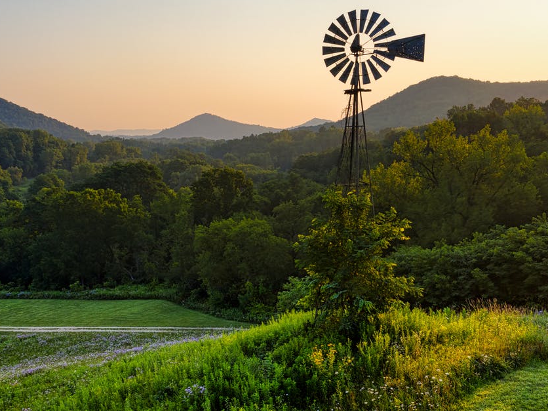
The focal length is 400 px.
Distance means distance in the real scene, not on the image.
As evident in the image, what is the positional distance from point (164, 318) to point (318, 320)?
20.3m

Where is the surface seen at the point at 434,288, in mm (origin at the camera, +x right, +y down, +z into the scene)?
(8105, 4262, 21348)

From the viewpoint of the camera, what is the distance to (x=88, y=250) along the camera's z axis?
4943cm

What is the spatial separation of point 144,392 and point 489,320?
900 cm

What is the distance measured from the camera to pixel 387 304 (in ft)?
34.7

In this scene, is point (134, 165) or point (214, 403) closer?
point (214, 403)

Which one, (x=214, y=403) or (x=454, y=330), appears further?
(x=454, y=330)

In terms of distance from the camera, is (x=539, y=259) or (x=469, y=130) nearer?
(x=539, y=259)

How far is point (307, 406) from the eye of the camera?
7980 mm

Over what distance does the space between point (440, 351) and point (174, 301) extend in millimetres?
30551

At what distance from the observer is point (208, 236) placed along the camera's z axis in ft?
119

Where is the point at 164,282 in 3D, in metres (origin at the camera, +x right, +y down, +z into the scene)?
(-13.12, 9.14, 45.77)

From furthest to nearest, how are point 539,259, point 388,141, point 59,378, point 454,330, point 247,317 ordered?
point 388,141
point 247,317
point 539,259
point 59,378
point 454,330

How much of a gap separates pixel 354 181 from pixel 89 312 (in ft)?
84.5

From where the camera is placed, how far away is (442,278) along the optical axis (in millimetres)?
20917

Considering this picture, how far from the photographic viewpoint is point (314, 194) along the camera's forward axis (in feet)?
147

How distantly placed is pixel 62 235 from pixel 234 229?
96.9ft

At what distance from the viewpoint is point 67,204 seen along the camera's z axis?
164 ft

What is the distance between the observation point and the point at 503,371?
844 centimetres

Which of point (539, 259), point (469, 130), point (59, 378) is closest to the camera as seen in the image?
point (59, 378)

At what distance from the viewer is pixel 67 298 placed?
38.9 meters

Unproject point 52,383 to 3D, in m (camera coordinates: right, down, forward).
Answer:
(-7.19, 5.81, 12.07)

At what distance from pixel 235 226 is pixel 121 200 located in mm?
23896
